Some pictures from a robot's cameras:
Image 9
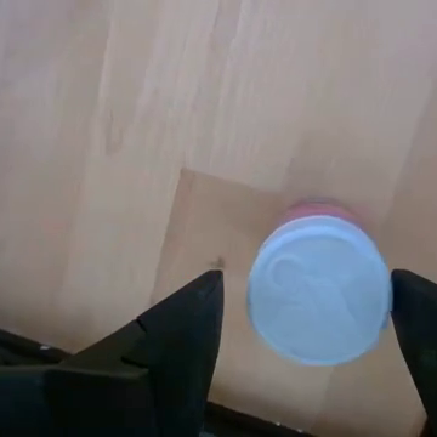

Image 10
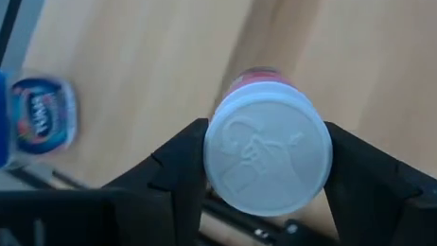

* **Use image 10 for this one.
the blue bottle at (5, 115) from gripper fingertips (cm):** 20
